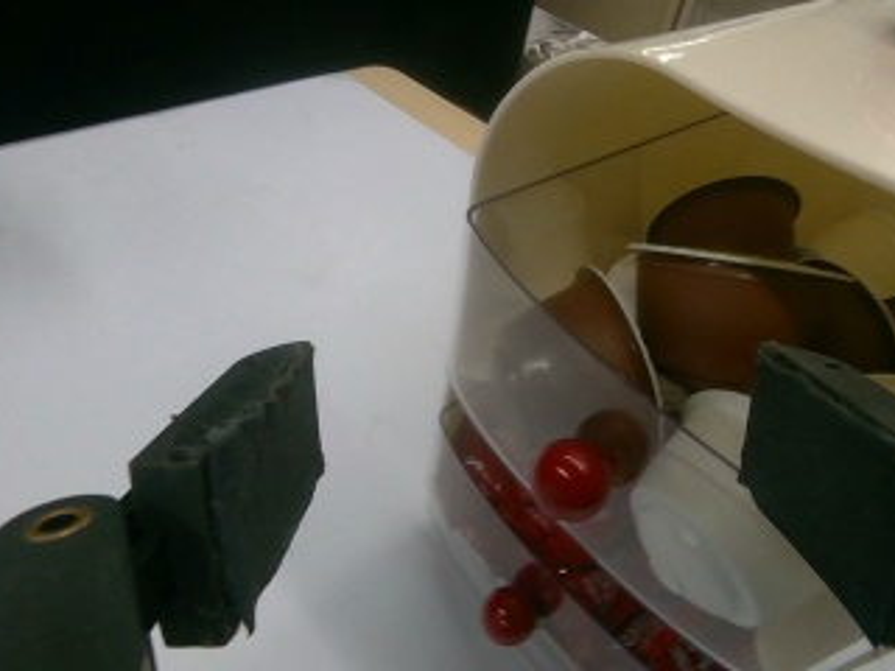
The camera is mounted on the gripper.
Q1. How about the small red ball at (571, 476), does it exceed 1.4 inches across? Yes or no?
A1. No.

